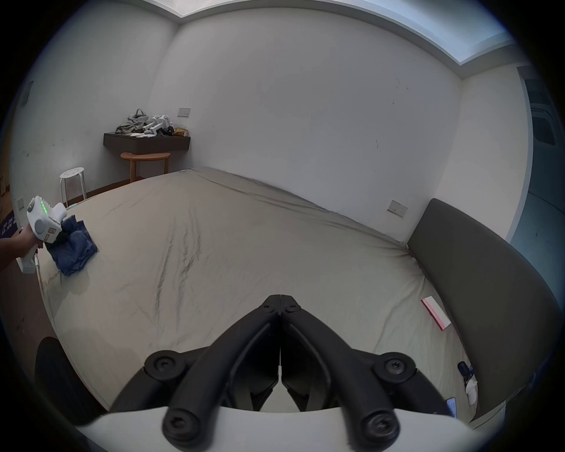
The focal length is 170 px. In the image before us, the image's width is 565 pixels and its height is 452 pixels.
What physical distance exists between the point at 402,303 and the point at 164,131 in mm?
2031

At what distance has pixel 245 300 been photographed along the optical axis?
1.318ft

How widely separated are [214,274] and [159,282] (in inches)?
6.36

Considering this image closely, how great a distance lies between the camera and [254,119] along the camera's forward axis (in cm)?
117.0

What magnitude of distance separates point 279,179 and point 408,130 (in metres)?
1.15

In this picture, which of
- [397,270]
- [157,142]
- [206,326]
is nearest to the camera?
[206,326]

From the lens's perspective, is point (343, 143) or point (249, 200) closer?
point (249, 200)

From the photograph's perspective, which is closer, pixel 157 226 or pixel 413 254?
pixel 157 226

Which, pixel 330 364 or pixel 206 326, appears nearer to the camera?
pixel 330 364

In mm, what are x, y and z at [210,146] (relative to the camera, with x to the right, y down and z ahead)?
(-667, -739, 1335)

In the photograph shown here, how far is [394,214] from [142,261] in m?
1.60

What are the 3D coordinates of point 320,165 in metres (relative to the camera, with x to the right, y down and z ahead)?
(0.289, -0.468, 1.206)

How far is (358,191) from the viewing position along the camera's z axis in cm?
121.2

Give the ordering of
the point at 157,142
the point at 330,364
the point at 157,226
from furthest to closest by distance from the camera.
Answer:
1. the point at 157,142
2. the point at 157,226
3. the point at 330,364

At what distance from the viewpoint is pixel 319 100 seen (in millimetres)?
1004

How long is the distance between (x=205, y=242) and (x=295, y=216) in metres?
0.57

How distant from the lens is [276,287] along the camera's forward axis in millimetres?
477

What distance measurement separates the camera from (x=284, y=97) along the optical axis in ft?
3.44

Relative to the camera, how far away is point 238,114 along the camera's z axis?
3.853ft

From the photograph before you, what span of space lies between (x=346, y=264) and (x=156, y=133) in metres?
1.67

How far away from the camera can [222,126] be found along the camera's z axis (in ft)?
4.07

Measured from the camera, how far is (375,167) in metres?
1.11

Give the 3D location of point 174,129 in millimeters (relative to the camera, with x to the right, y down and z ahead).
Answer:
(-1034, -918, 1197)
